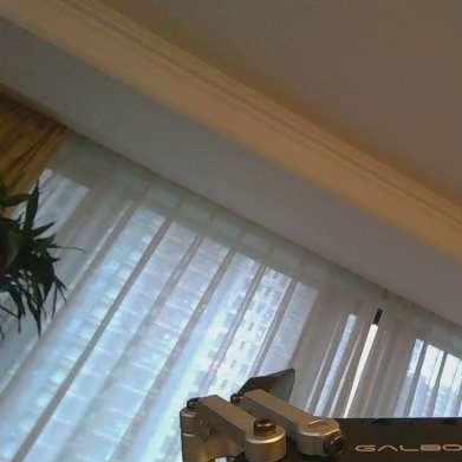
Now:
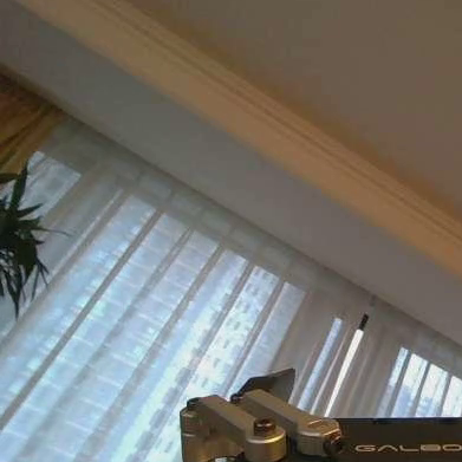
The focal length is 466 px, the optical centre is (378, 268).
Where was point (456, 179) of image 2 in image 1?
out of view
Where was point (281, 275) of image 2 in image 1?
[293, 275]
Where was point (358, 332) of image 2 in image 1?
[373, 327]
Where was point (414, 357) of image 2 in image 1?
[430, 348]
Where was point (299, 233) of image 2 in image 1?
[308, 232]
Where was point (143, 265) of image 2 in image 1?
[157, 273]
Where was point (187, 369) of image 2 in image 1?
[205, 372]
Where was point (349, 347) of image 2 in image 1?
[365, 343]
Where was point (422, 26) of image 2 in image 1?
[418, 18]
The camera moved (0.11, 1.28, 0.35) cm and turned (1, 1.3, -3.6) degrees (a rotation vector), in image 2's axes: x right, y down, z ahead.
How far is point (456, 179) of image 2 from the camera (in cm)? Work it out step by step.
Same point in image 1: out of view, so can't triangulate
Depth by eye: about 191.5 cm
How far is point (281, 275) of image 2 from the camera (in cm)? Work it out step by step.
Same point in image 1: (293, 275)
Lens distortion: small
With the camera's turn undone = (293, 275) rotated by (-1, -1.3, 3.6) degrees = (281, 277)
Disparity in y = 277 - 275 = 2 px, too small to triangulate
Depth by eye: about 274.8 cm
